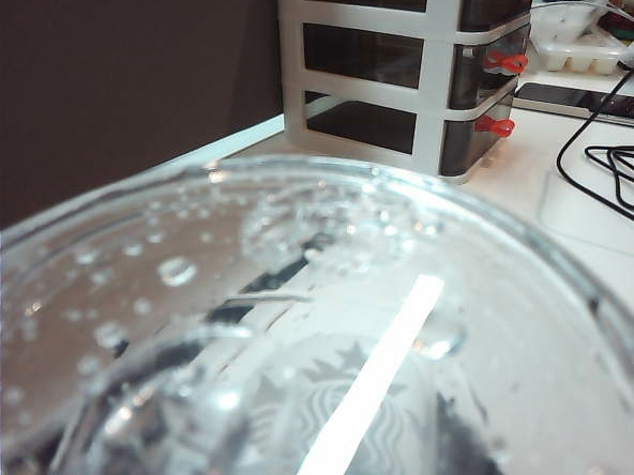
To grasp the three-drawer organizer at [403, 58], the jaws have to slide right.
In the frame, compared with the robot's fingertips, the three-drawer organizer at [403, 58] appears higher.
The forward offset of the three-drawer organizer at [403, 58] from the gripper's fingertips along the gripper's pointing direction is 0.282 m.
